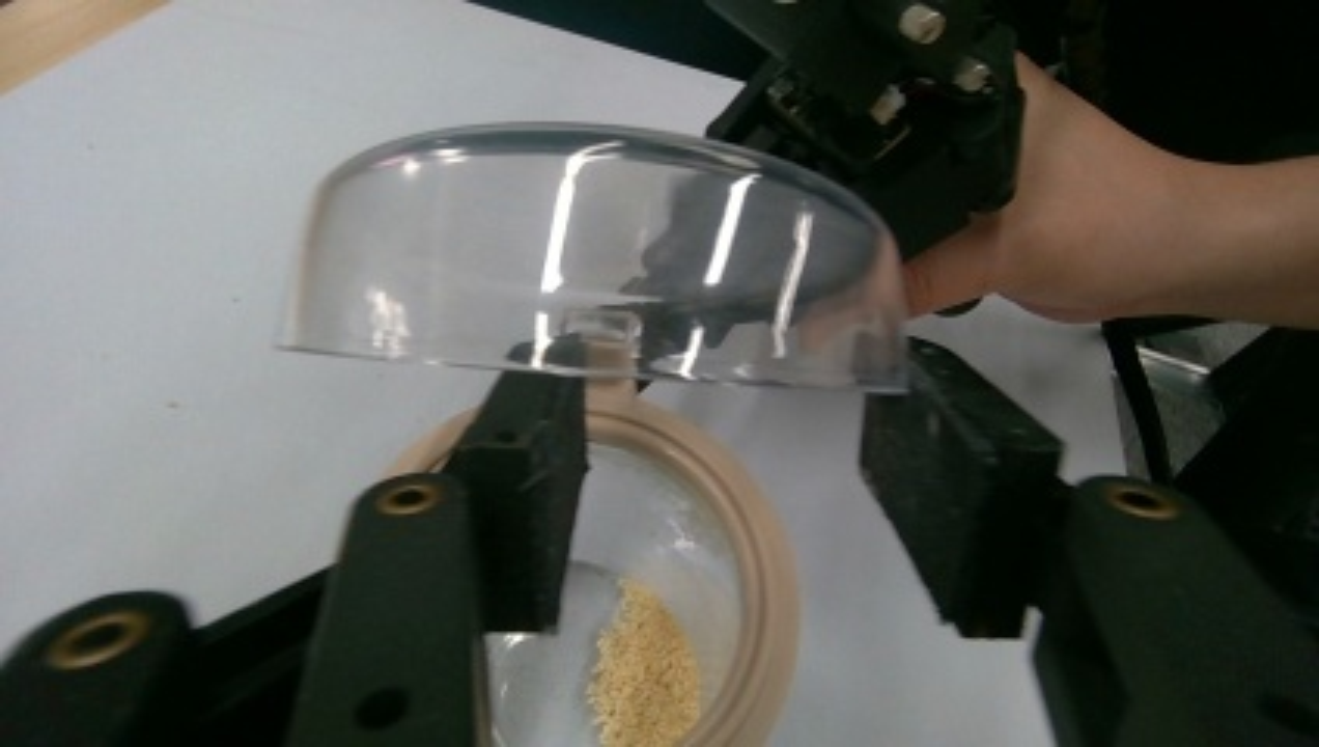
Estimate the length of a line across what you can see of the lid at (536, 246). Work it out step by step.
True size ≈ 6.9 cm
Endpoints: (309, 233), (896, 267)
Apparent size = √((896 - 309)² + (267 - 233)²) = 588 px
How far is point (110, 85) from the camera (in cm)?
30.9
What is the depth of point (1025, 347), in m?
0.30
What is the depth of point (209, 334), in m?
0.24
